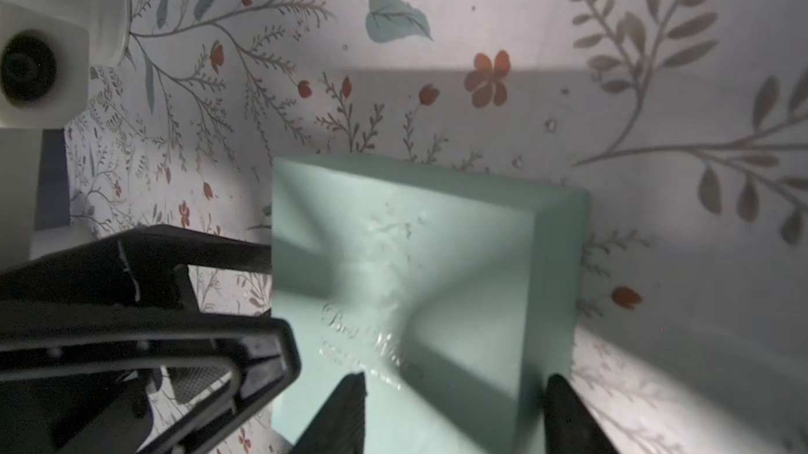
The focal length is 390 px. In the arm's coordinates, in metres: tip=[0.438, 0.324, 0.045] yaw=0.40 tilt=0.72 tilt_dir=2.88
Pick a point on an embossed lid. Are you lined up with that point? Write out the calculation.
Embossed lid: at (398, 267)
Going straight down, the gripper lands at: (459, 397)
Gap right in the picture ≈ -0.016 m
Gap up in the picture ≈ 0.029 m
Picture right, in the arm's axes = (cos(yaw), sin(yaw)) = (cos(0.40), sin(0.40)) = (0.921, 0.389)
Picture up, in the arm's axes = (-sin(yaw), cos(yaw)) = (-0.389, 0.921)
Move = gap right × picture right + gap up × picture up = -0.016 × (0.921, 0.389) + 0.029 × (-0.389, 0.921) = (-0.026, 0.020) m
Goal = tip + move = (0.438, 0.324) + (-0.026, 0.020) = (0.412, 0.344) m
Distance to move = √((-0.026)² + 0.020²) = 0.033 m
Lined up (within 0.02 m)? 0.033 ≥ 0.02, so no
